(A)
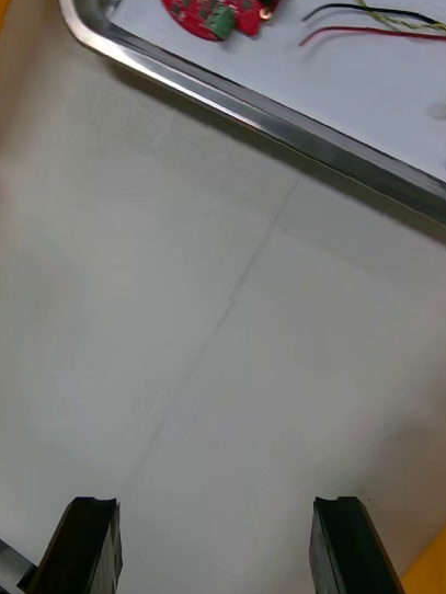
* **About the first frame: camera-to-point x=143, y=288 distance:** 0.302 m
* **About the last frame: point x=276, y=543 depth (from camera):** 0.307 m
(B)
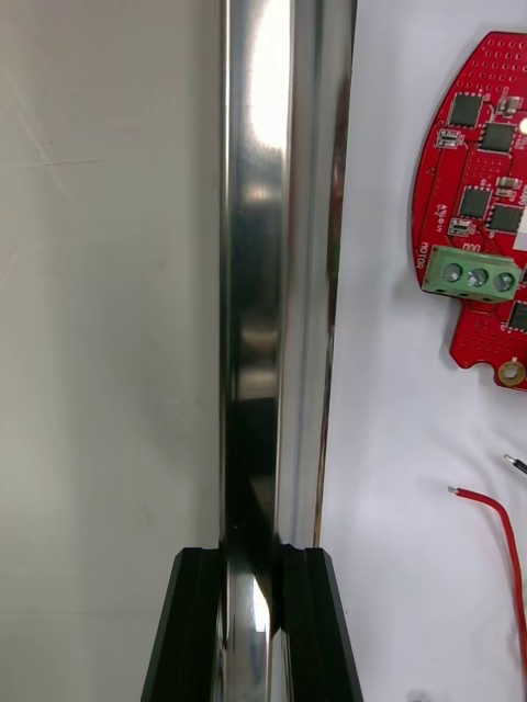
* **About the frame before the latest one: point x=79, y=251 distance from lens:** 0.309 m
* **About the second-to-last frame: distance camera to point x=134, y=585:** 0.341 m
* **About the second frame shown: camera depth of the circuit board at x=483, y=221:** 0.096 m
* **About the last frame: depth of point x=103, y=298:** 0.108 m
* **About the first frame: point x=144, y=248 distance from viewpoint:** 0.298 m
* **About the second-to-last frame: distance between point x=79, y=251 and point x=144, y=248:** 0.050 m
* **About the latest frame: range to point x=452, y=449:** 0.114 m
